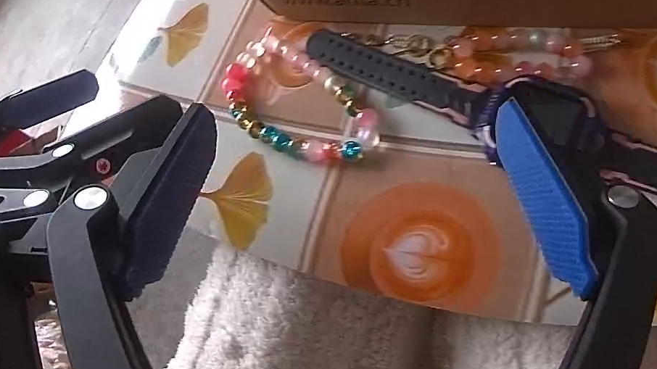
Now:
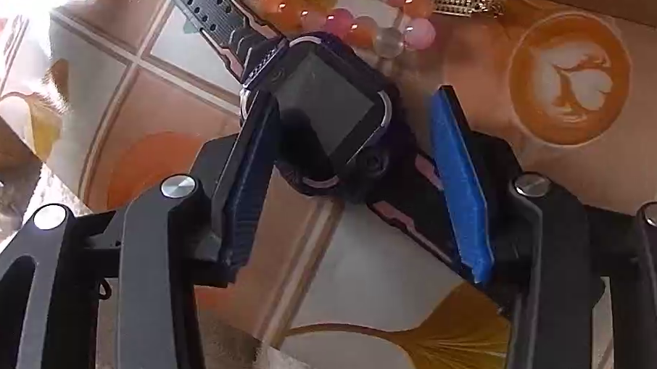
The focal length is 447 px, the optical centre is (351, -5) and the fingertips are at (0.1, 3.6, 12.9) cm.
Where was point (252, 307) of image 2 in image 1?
[513, 292]
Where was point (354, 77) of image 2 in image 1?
[565, 94]
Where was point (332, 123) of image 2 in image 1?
[558, 125]
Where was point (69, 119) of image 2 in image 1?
[277, 202]
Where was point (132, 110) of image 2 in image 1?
[353, 179]
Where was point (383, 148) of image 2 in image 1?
[597, 130]
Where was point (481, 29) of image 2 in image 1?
[617, 55]
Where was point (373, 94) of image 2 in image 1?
[579, 101]
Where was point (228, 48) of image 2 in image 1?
[447, 106]
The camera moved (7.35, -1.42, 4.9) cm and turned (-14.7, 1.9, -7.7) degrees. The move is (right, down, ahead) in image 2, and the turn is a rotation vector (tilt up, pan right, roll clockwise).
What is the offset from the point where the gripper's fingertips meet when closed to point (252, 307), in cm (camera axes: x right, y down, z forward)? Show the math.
Same point in image 1: (513, 292)
Lens distortion: too large to triangulate
Depth by eye ~ 11.3 cm
Right of the camera ~ -3.1 cm
Down from the camera ~ 9.8 cm
Offset = (right, down, depth) - fingertips = (-3.1, 9.8, 11.3) - (0.1, 3.6, 12.9) = (-3.2, 6.2, -1.6) cm
If I closed now, would that point be between the fingertips? no
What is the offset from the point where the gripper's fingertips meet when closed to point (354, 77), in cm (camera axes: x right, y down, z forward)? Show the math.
Same point in image 1: (565, 94)
Lens distortion: too large to triangulate
Depth by eye ~ 12.7 cm
Right of the camera = (x - centre x) * depth / focal length = (354 - 351) * 12.7 / 447 = 0.1 cm
Down from the camera = (y - centre y) * depth / focal length = (77 - (-5)) * 12.7 / 447 = 2.3 cm
Offset = (right, down, depth) - fingertips = (0.1, 2.3, 12.7) - (0.1, 3.6, 12.9) = (0.0, -1.3, -0.2) cm
If I closed now, would that point be between the fingertips? maybe
